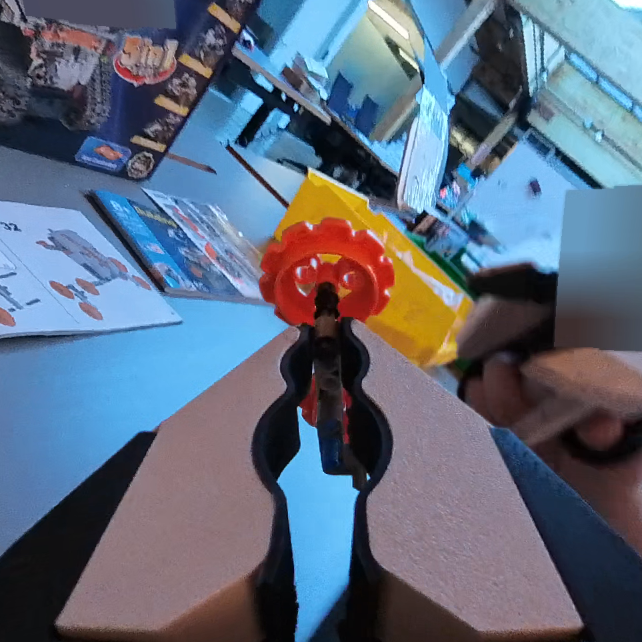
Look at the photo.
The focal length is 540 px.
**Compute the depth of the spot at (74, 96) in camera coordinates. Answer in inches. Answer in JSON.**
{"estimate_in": 17.9}

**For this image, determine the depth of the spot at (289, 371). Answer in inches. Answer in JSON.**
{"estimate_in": 4.5}

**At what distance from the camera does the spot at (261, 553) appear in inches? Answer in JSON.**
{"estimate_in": 2.8}

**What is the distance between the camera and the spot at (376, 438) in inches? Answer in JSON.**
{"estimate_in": 3.8}

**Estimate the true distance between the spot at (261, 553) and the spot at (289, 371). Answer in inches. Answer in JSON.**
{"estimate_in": 1.9}

